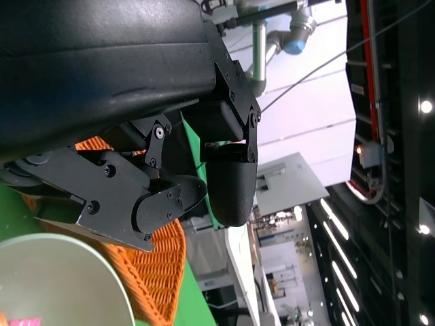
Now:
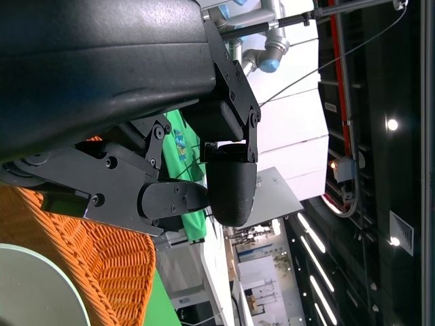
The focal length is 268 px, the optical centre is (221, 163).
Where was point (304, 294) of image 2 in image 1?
[326, 279]
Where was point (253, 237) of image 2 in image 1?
[274, 222]
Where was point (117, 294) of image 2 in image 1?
[151, 279]
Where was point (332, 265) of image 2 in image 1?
[356, 252]
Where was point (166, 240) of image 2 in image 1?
[191, 226]
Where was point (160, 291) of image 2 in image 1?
[189, 276]
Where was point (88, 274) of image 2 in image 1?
[126, 261]
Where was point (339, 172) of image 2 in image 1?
[365, 157]
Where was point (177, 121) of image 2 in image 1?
hidden
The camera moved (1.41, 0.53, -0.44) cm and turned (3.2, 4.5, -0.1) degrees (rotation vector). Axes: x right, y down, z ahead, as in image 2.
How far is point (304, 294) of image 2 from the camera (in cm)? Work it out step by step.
Match in image 1: (326, 279)
Lens distortion: small
Corrected for the turn = (326, 279) rotated by (-3.2, -4.5, 0.1) degrees = (305, 294)
Shift in x = 305 - 304 = 1 px, too small to triangulate
Depth ≈ 475.4 cm
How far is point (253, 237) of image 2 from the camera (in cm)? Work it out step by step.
Match in image 1: (274, 222)
Lens distortion: small
Corrected for the turn = (274, 222) rotated by (-3.2, -4.5, 0.1) degrees = (253, 237)
Shift in x = 253 - 253 = 0 px, too small to triangulate
Depth ≈ 439.7 cm
